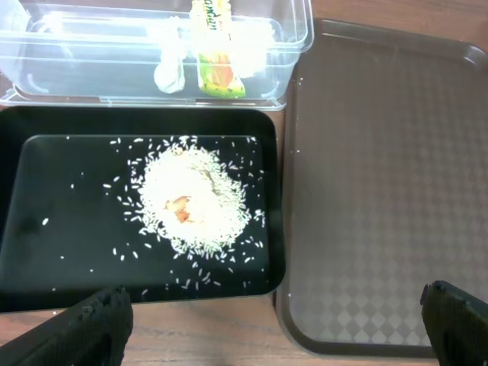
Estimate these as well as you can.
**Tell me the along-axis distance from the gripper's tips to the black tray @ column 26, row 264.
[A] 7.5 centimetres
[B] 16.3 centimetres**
[B]

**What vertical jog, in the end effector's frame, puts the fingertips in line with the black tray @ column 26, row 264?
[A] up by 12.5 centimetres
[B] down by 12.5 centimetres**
[B]

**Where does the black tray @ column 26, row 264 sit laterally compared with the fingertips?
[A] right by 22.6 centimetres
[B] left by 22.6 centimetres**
[B]

